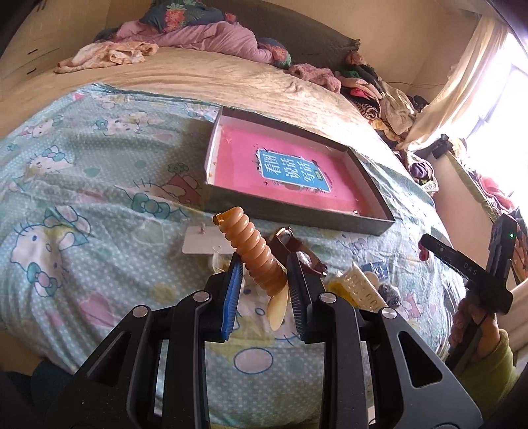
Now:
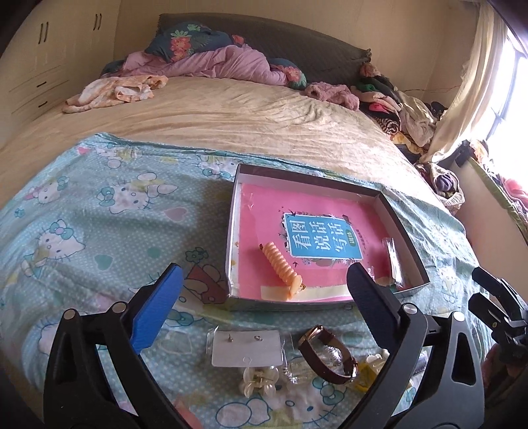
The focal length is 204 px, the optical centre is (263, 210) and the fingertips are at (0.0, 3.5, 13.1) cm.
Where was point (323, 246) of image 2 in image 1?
[292, 174]
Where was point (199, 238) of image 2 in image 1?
[182, 156]
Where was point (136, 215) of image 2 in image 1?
[127, 136]
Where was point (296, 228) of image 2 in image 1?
[268, 160]
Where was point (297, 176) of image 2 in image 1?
[273, 122]
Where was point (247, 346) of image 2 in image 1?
[218, 237]
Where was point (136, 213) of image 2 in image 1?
[128, 134]
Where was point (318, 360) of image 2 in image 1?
[286, 251]
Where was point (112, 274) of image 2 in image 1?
[98, 180]
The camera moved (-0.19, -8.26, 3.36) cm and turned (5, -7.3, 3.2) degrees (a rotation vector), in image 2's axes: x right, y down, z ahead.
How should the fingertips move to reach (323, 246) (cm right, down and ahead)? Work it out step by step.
In image 1: (292, 174)
Lens distortion: small
With the camera's turn undone = (292, 174) rotated by (-5, 7.3, -3.2) degrees = (317, 189)
Parallax in y = 189 − 246 = -57 px
Pixels from centre = 189 − 210 = -21 px
Depth = (focal length × move down − pixels from centre × move ahead) / parallax = (204 × (-8.26) − (-21) × 3.36) / (-57) = (-1685.04 − (-70.56)) / (-57) = -1614.48 / (-57) = 28.3 cm
Right of the camera ≈ 8.7 cm
Down from the camera ≈ 5.1 cm
From the fingertips = (right, down, depth) − fingertips = (8.7, 5.1, 28.3) − (0.0, 3.5, 13.1) = (8.7, 1.6, 15.2) cm
Between the fingers? no
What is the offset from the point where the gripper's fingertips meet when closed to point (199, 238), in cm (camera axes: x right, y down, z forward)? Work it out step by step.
In image 1: (182, 156)
Lens distortion: too large to triangulate
Depth ≈ 24.7 cm
Right of the camera ≈ -8.1 cm
Down from the camera ≈ 3.5 cm
From the fingertips = (right, down, depth) − fingertips = (-8.1, 3.5, 24.7) − (0.0, 3.5, 13.1) = (-8.1, 0.0, 11.6) cm
Between the fingers? no
